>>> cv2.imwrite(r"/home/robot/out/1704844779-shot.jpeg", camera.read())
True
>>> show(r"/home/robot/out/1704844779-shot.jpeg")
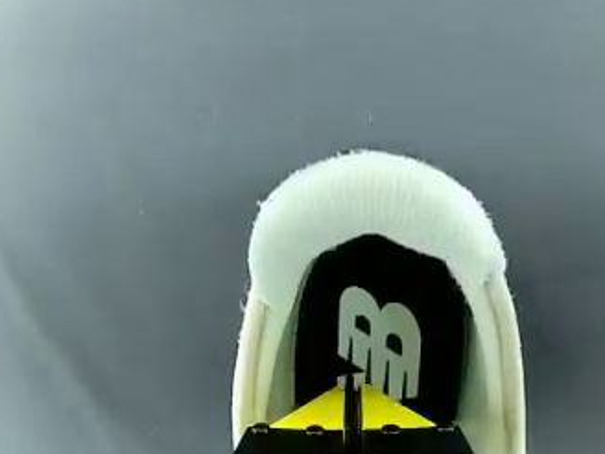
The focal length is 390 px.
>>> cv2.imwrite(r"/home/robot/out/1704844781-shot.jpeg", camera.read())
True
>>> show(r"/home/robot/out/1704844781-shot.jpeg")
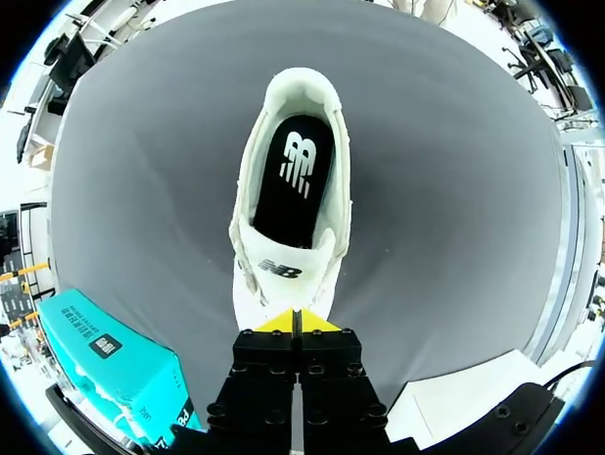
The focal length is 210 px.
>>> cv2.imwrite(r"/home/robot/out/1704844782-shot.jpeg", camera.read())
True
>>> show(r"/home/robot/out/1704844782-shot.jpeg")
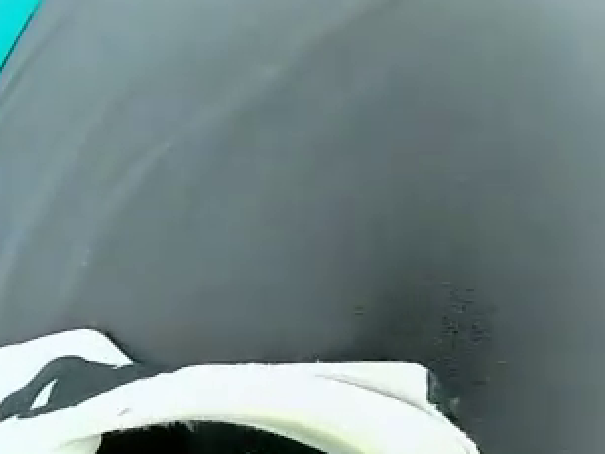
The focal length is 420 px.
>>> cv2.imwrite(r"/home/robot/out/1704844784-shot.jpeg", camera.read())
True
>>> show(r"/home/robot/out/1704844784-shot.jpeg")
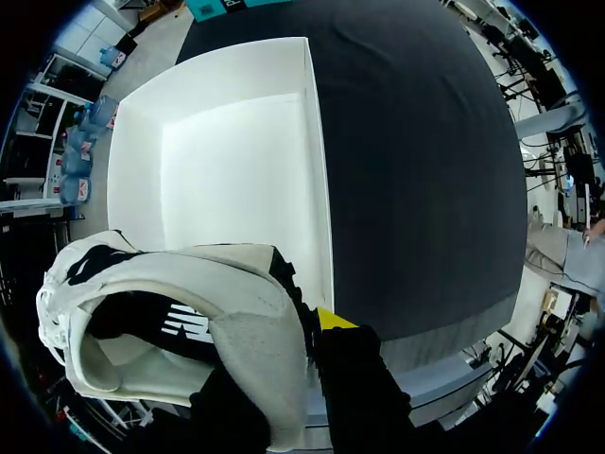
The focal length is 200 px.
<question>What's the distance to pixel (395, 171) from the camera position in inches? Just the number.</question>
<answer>12.1</answer>
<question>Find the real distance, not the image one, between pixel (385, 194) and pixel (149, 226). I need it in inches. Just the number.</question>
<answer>16.7</answer>
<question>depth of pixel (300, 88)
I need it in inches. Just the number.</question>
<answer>11.1</answer>
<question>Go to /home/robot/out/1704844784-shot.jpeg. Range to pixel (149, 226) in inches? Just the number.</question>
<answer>11.5</answer>
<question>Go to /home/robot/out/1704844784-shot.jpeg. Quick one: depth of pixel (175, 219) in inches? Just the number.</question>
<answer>12.7</answer>
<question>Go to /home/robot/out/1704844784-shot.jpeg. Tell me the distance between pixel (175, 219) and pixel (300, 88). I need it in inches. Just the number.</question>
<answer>13.0</answer>
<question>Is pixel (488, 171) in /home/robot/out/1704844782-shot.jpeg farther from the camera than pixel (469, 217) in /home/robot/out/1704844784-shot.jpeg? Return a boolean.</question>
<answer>False</answer>
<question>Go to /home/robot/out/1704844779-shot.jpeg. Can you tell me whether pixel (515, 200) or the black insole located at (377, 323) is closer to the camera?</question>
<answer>black insole located at (377, 323)</answer>
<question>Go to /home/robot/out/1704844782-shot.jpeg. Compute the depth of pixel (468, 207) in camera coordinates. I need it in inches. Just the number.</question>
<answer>7.0</answer>
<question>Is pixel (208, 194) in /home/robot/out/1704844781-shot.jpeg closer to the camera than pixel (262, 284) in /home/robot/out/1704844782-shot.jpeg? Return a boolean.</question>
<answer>False</answer>
